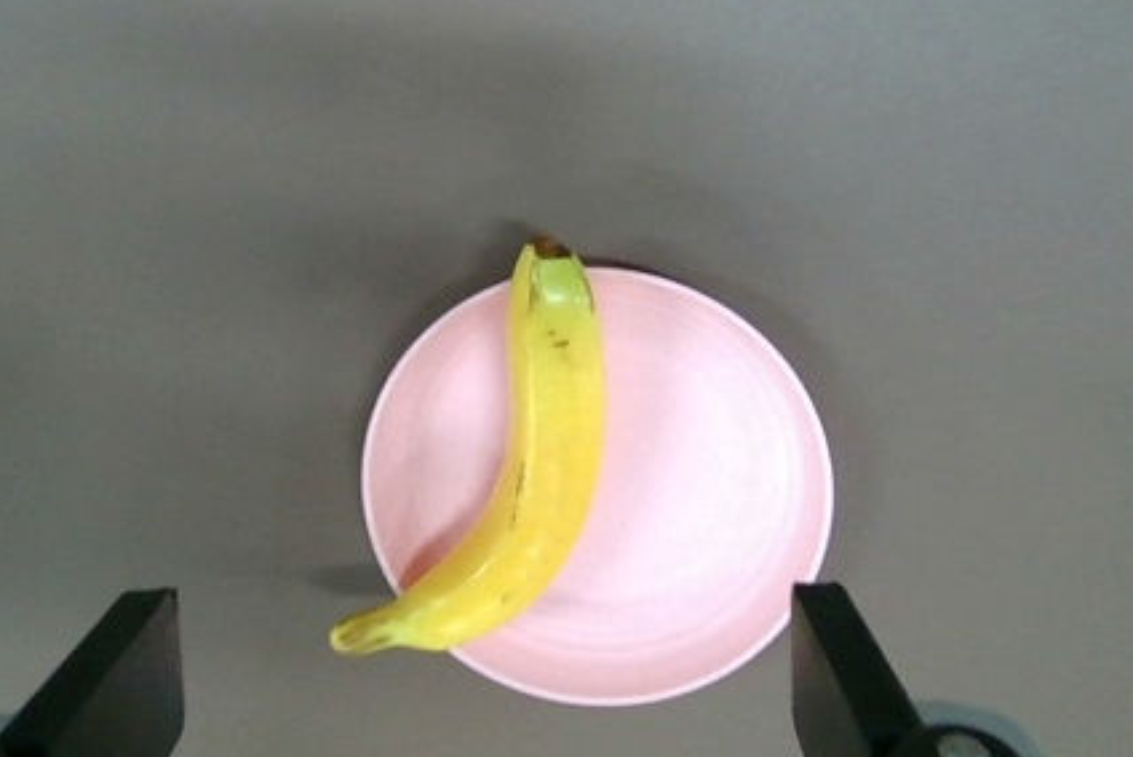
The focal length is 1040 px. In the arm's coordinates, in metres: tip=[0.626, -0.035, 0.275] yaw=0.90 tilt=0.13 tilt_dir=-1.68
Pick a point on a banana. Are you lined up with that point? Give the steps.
Banana: pixel (522, 541)
Where the gripper would land: (586, 274)
Error right in the image ≈ -0.026 m
Error up in the image ≈ -0.110 m
Image right, in the arm's axes = (cos(yaw), sin(yaw)) = (cos(0.90), sin(0.90)) = (0.622, 0.783)
Image up, in the arm's axes = (-sin(yaw), cos(yaw)) = (-0.783, 0.622)
Move = error right * image right + error up * image up = -0.026 * (0.622, 0.783) + (-0.110) * (-0.783, 0.622) = (0.070, -0.089) m
Goal = tip + move = (0.626, -0.035) + (0.070, -0.089) = (0.696, -0.124) m
Length of the move = sqrt(0.070^2 + (-0.089)^2) = 0.113 m
Lined up (within 0.02 m)? 0.113 >= 0.02, so no
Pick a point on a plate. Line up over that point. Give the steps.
Plate: pixel (712, 517)
Where the gripper would land: (586, 274)
Error right in the image ≈ 0.051 m
Error up in the image ≈ -0.117 m
Image right, in the arm's axes = (cos(yaw), sin(yaw)) = (cos(0.90), sin(0.90)) = (0.622, 0.783)
Image up, in the arm's axes = (-sin(yaw), cos(yaw)) = (-0.783, 0.622)
Move = error right * image right + error up * image up = 0.051 * (0.622, 0.783) + (-0.117) * (-0.783, 0.622) = (0.123, -0.033) m
Goal = tip + move = (0.626, -0.035) + (0.123, -0.033) = (0.749, -0.068) m
Length of the move = sqrt(0.123^2 + (-0.033)^2) = 0.127 m
Lined up already (within 0.02 m)? 0.127 >= 0.02, so no
